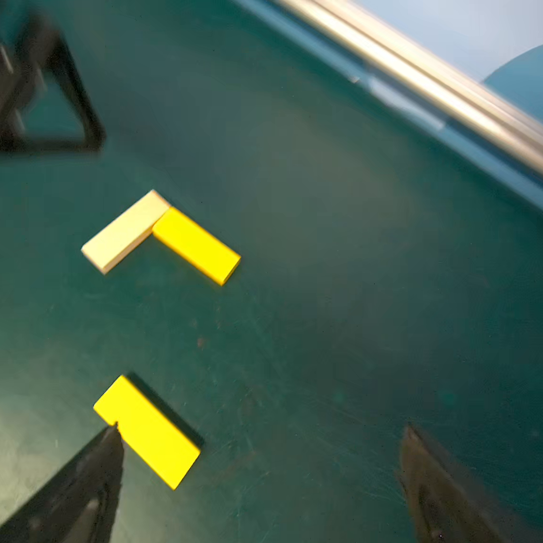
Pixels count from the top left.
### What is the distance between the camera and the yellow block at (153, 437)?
270 mm

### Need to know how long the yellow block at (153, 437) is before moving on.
93 mm

